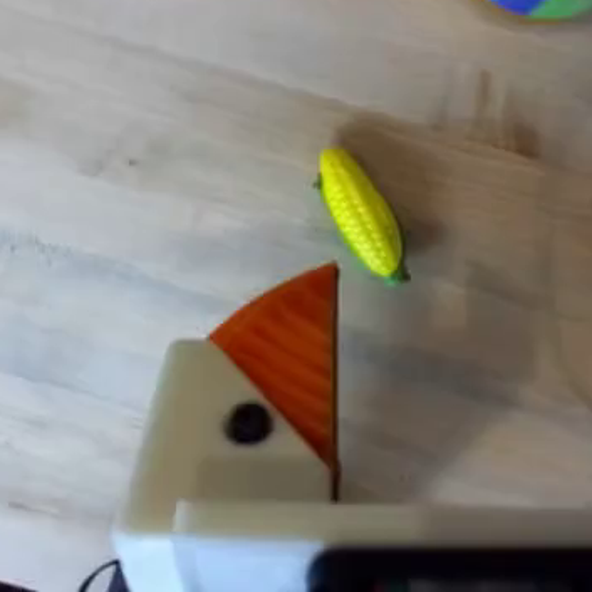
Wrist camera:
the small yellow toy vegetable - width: 36mm
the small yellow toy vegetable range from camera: 371mm
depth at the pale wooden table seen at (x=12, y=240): 396mm
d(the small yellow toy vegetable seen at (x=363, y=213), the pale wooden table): 227mm
